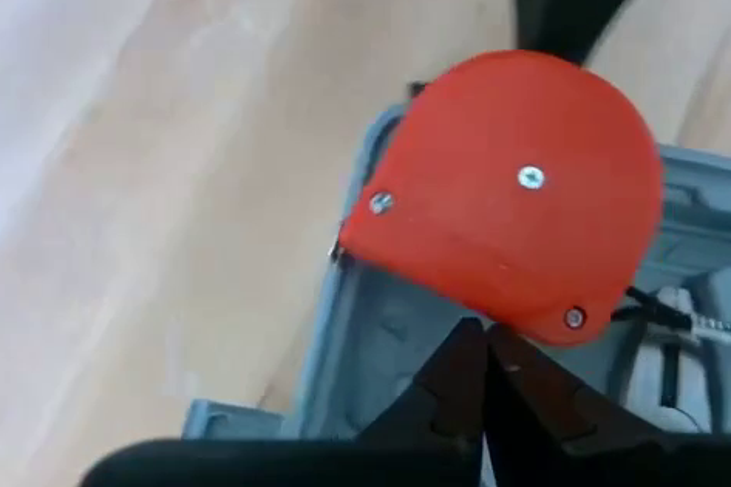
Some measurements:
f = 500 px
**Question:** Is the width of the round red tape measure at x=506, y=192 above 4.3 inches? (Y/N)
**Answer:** N

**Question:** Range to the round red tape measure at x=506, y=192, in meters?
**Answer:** 0.105

